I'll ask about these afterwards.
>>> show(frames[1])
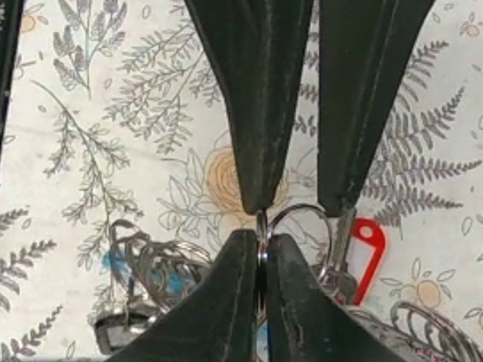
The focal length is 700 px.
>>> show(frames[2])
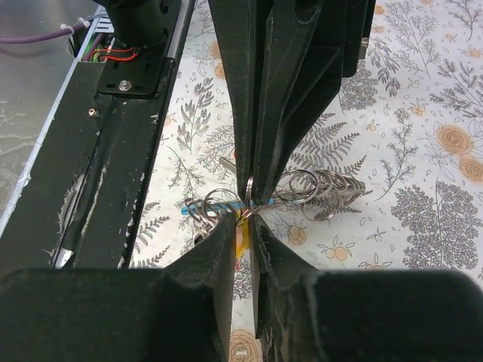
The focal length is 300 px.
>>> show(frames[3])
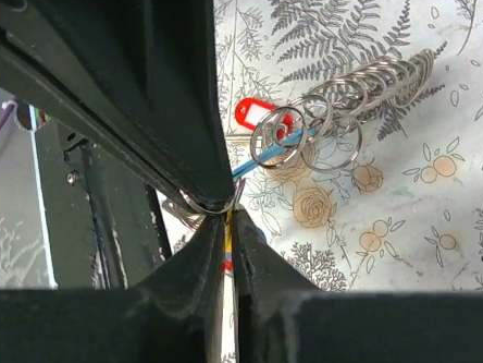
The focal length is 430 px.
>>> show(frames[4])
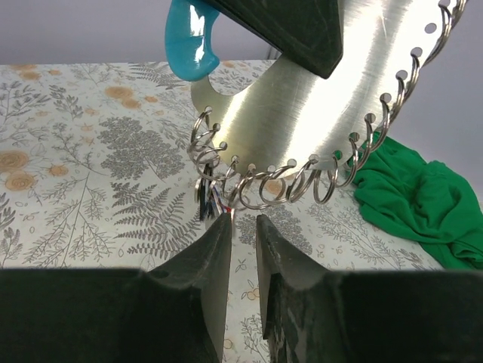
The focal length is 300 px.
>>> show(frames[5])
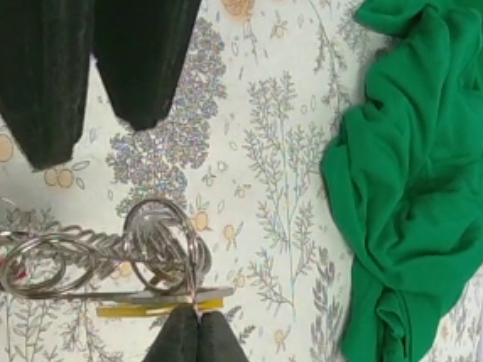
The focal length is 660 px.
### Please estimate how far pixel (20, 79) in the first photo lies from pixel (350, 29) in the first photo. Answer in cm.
approximately 22.9 cm

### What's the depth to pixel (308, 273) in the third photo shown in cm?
approximately 27.0 cm

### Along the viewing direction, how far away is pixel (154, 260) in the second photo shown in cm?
approximately 27.3 cm

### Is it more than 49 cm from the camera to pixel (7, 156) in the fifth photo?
no

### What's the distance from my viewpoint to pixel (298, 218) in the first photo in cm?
approximately 32.3 cm

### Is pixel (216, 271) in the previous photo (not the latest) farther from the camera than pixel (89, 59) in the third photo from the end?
no

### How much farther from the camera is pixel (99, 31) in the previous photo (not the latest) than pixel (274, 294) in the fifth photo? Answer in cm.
13.1 cm

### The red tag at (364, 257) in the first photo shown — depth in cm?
approximately 31.8 cm

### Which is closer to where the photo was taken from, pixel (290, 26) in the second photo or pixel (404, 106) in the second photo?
pixel (290, 26) in the second photo

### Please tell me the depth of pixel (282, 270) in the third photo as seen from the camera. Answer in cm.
approximately 9.0 cm

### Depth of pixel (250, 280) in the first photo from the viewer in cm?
approximately 11.3 cm

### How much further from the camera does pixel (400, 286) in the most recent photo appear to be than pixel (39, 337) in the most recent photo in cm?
approximately 17.8 cm

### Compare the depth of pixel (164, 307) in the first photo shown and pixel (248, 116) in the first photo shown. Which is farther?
pixel (164, 307) in the first photo shown

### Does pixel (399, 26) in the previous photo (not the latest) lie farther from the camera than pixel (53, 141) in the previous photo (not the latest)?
no

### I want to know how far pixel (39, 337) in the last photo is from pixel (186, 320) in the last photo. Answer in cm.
approximately 21.7 cm

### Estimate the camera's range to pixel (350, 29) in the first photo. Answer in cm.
approximately 14.7 cm

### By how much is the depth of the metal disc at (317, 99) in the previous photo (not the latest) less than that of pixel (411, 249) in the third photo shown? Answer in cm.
12.2 cm

